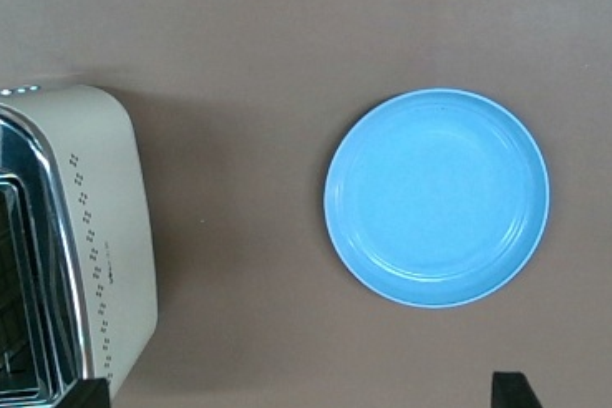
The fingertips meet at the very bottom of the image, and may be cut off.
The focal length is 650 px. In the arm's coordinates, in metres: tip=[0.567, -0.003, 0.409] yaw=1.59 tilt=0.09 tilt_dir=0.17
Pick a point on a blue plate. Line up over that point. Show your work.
Blue plate: pixel (435, 198)
Spot straight below the gripper: (329, 134)
Error right in the picture ≈ 0.094 m
Error up in the picture ≈ -0.059 m
Picture right, in the arm's axes = (cos(yaw), sin(yaw)) = (cos(1.59), sin(1.59)) = (-0.019, 1.000)
Picture up, in the arm's axes = (-sin(yaw), cos(yaw)) = (-1.000, -0.019)
Move = error right × picture right + error up × picture up = 0.094 × (-0.019, 1.000) + (-0.059) × (-1.000, -0.019) = (0.057, 0.095) m
New position = tip + move = (0.567, -0.003) + (0.057, 0.095) = (0.624, 0.092) m
Length of the move = √(0.057² + 0.095²) = 0.111 m
Already lined up (within 0.02 m)? 0.111 ≥ 0.02, so no
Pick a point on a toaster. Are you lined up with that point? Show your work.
Toaster: pixel (19, 176)
Spot straight below the gripper: (329, 134)
Error right in the picture ≈ -0.187 m
Error up in the picture ≈ 0.009 m, ignoring height (the point only appears below the landing spot because of the viewpoint)
Picture right, in the arm's axes = (cos(yaw), sin(yaw)) = (cos(1.59), sin(1.59)) = (-0.019, 1.000)
Picture up, in the arm's axes = (-sin(yaw), cos(yaw)) = (-1.000, -0.019)
Move = error right × picture right + error up × picture up = -0.187 × (-0.019, 1.000) + 0.009 × (-1.000, -0.019) = (-0.005, -0.187) m
New position = tip + move = (0.567, -0.003) + (-0.005, -0.187) = (0.562, -0.190) m
Length of the move = √((-0.005)² + (-0.187)²) = 0.187 m
Lined up (within 0.02 m)? 0.187 ≥ 0.02, so no
